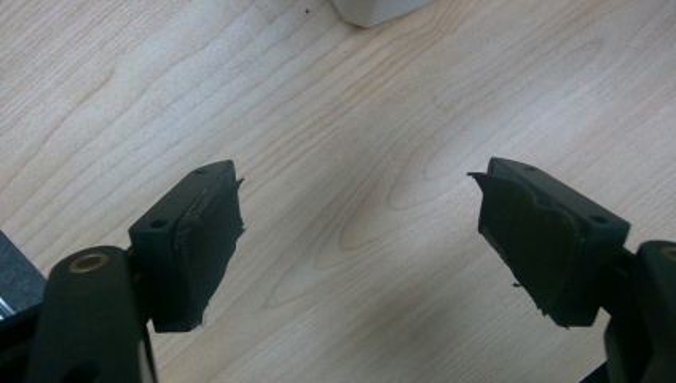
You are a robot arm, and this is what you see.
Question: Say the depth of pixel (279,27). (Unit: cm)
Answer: 16.0 cm

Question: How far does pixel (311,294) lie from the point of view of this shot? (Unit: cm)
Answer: 17.0 cm

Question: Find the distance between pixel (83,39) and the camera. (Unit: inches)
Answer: 6.2 in

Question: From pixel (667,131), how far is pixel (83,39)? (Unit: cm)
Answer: 28.4 cm

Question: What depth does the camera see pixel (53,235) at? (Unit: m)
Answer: 0.163 m

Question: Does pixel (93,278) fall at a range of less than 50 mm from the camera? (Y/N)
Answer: N

